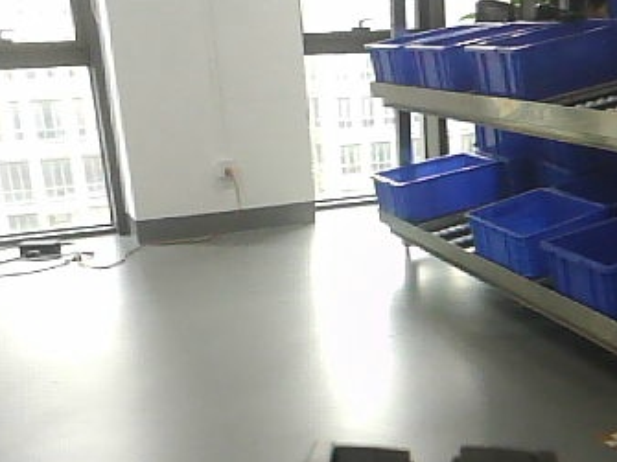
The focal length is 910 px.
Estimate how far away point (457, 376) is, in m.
2.57
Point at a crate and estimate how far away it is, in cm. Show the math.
Location: (496, 240)
Edge pixels: (477, 253), (606, 210)
Span in pixels = √((606 − 477)² + (253 − 210)²) = 136 px
True span ≈ 43.0 cm
Distance = focal length × true span / span in pixels = 910 × 43.0 / 136 = 287.7 cm
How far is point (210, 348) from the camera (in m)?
2.86
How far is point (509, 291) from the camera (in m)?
2.78
